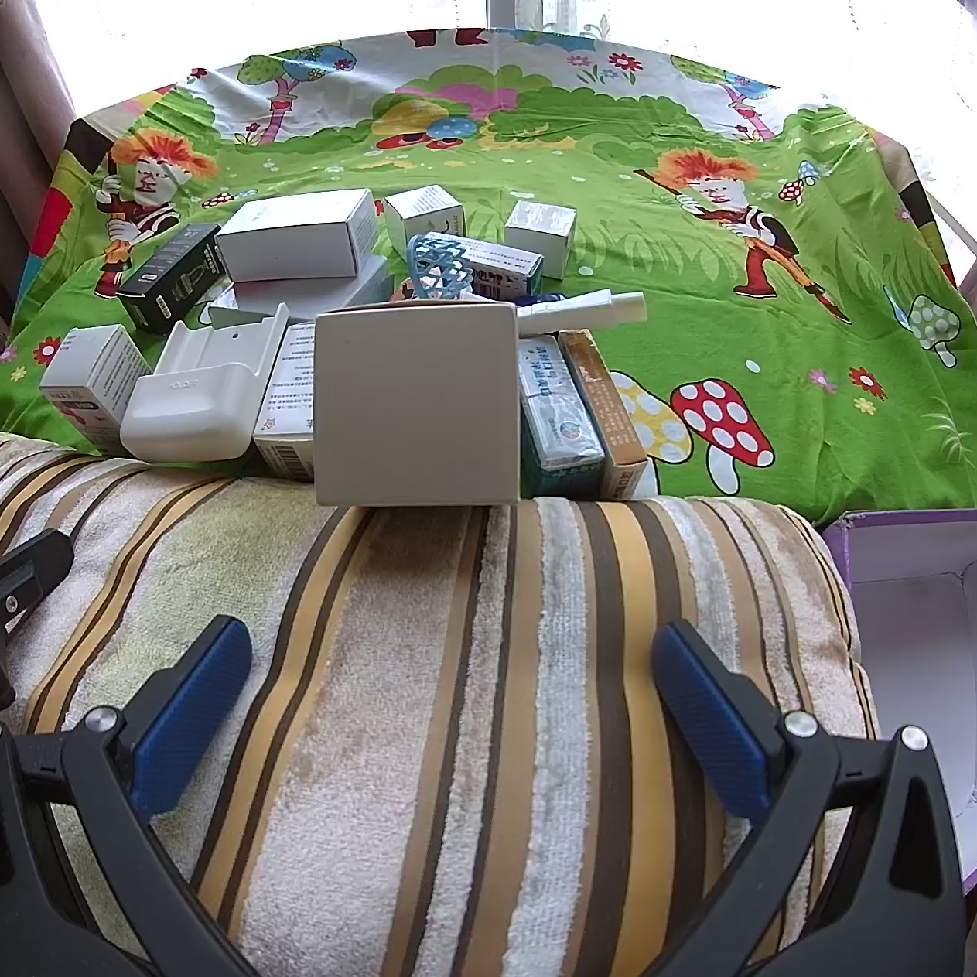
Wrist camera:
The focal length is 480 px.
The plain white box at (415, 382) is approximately 2.0 inches in width.
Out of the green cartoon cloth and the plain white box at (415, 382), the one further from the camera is the green cartoon cloth.
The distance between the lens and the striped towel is 2.9 inches.
